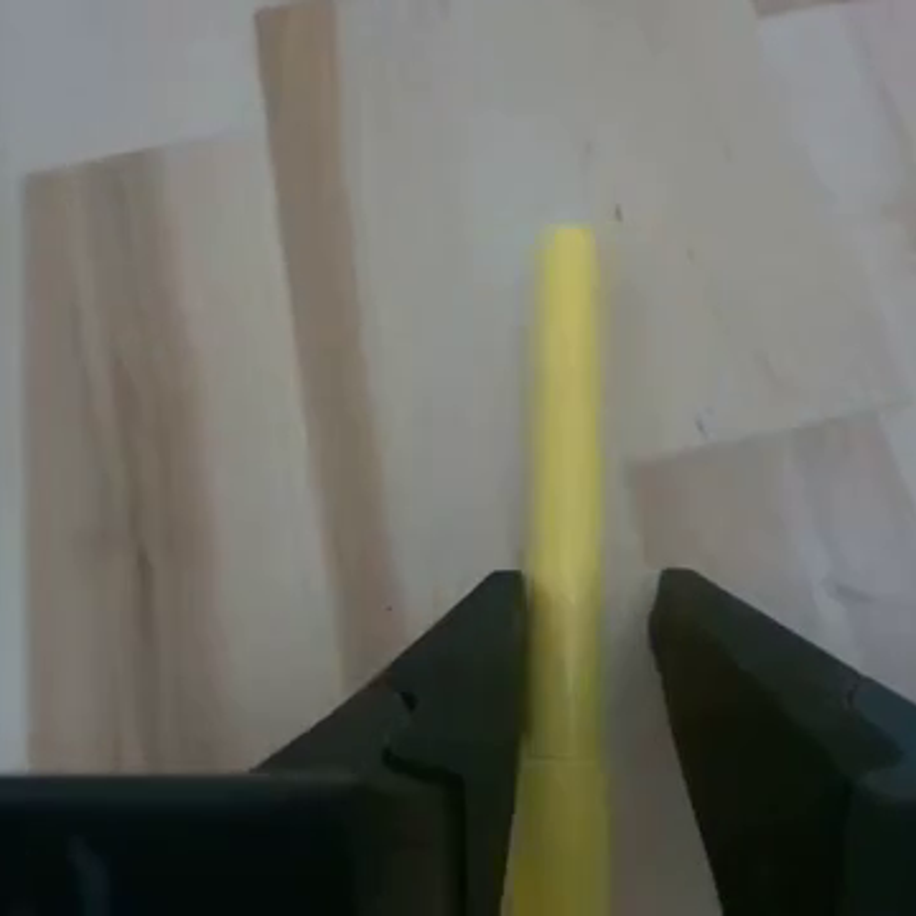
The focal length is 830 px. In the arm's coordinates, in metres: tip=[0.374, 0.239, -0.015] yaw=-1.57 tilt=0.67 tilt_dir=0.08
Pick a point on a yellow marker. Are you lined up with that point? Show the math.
Yellow marker: pixel (566, 446)
Going straight down, the gripper lands at: (599, 604)
Gap right in the image ≈ -0.004 m
Gap up in the image ≈ 0.022 m
Image right, in the arm's axes = (cos(yaw), sin(yaw)) = (cos(-1.57), sin(-1.57)) = (0.001, -1.000)
Image up, in the arm's axes = (-sin(yaw), cos(yaw)) = (1.000, 0.001)
Move = gap right · image right + gap up · image up = -0.004 · (0.001, -1.000) + 0.022 · (1.000, 0.001) = (0.022, 0.004) m
Goal = tip + move = (0.374, 0.239) + (0.022, 0.004) = (0.396, 0.243) m
Distance to move = √(0.022² + 0.004²) = 0.022 m
Lined up (within 0.02 m)? 0.022 ≥ 0.02, so no
